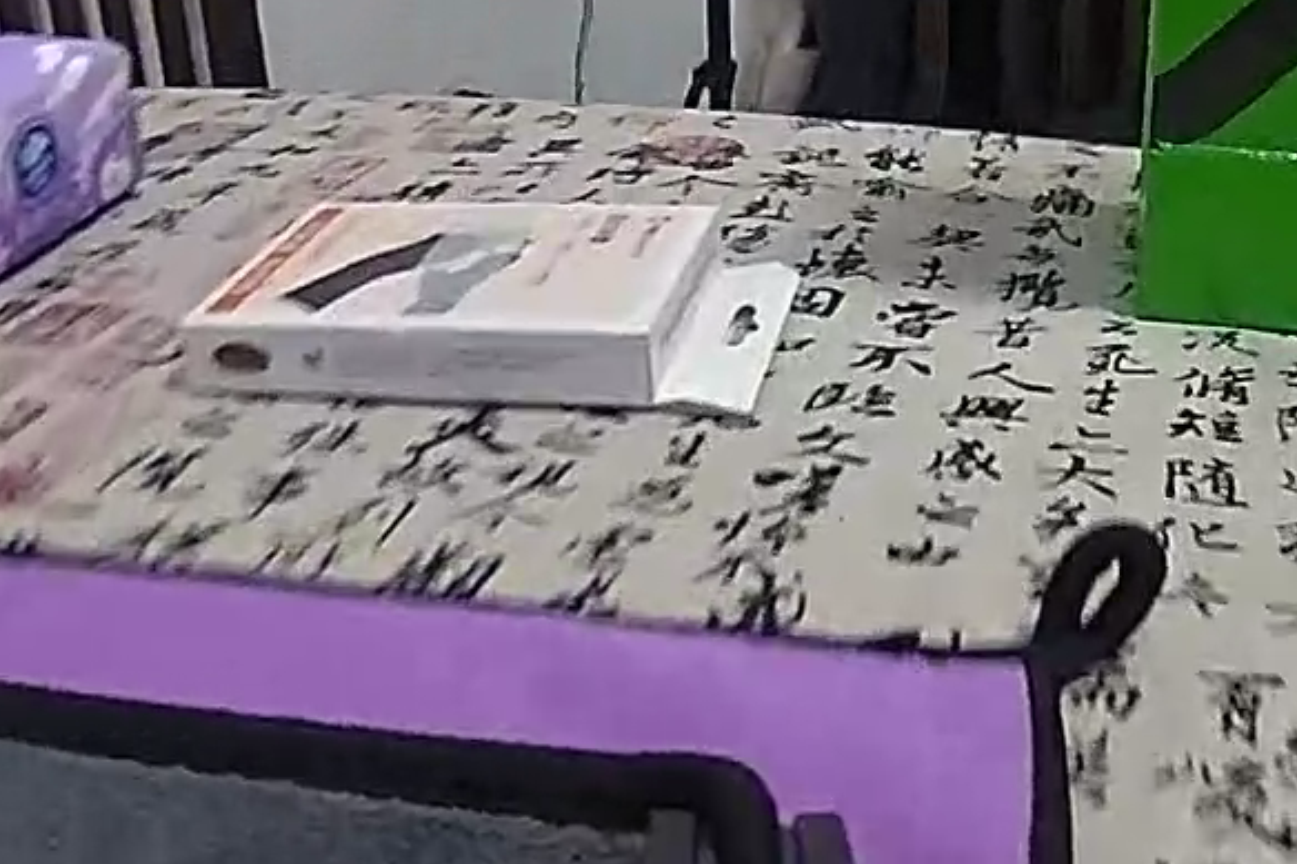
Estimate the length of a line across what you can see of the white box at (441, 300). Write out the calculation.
Real size: about 16.0 cm
Edges: (210, 294), (781, 311)
Size in the image = sqrt((781 - 210)^2 + (311 - 294)^2) = 571 px
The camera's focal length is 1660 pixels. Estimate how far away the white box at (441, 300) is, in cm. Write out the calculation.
Distance = focal length * real size / size in the image = 1660 * 16.0 / 571 = 46.5 cm
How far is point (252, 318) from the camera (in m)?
0.422
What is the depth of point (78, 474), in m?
0.391
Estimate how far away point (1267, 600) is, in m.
0.329
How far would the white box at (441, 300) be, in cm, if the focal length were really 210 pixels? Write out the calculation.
Distance = focal length * real size / size in the image = 210 * 16.0 / 571 = 5.9 cm
